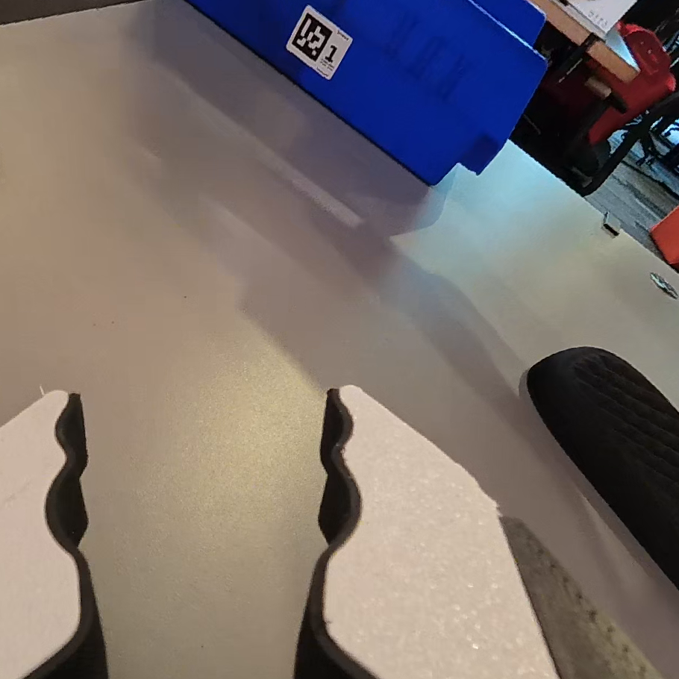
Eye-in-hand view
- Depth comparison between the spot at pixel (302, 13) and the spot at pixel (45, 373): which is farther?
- The spot at pixel (302, 13), I'd say.
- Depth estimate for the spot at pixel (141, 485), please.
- It's 18.1 cm away.
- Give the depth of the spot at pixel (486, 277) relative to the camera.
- It's roughly 46.7 cm from the lens.
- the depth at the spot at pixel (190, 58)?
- Depth: 42.3 cm.
